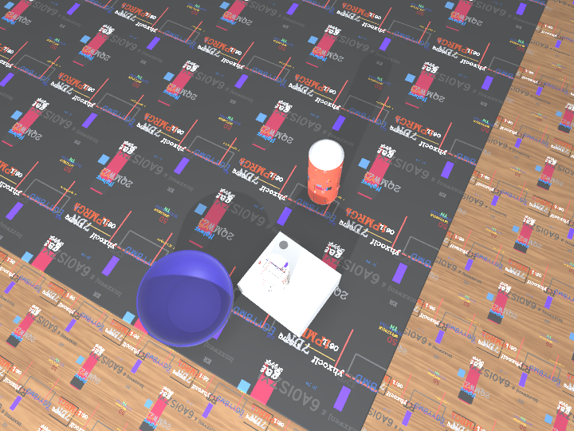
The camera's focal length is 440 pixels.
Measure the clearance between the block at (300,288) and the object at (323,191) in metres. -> 0.093 meters
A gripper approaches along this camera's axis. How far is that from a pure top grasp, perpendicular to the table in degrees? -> 23 deg
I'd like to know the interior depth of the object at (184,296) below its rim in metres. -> 0.065 meters
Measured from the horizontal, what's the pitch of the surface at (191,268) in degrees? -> 57 deg
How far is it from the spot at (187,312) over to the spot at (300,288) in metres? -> 0.188 meters
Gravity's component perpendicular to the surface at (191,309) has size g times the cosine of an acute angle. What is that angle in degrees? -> 0 deg
